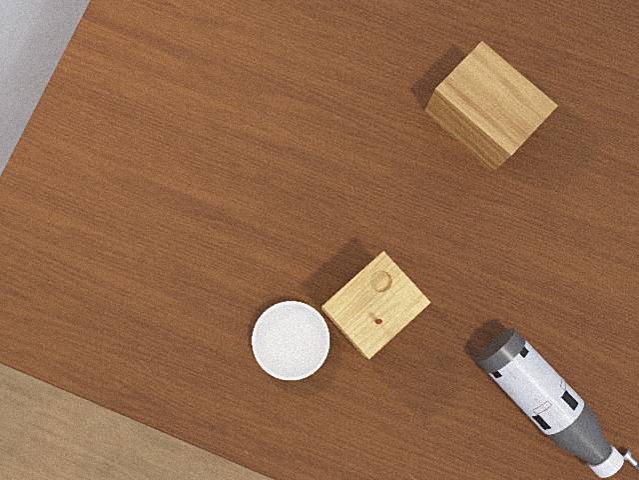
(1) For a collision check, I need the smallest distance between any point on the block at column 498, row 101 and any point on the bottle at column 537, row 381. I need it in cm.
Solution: 16.9 cm
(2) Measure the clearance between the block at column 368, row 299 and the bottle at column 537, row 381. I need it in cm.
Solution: 7.9 cm
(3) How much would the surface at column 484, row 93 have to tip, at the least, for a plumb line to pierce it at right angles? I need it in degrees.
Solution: 0°
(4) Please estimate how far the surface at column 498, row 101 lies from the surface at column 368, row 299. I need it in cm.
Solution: 24.1 cm
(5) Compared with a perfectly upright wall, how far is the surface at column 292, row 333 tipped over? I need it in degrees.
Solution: 90°
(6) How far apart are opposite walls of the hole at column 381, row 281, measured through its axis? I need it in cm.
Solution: 2.1 cm
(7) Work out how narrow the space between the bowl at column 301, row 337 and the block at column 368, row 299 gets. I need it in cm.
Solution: 0.5 cm
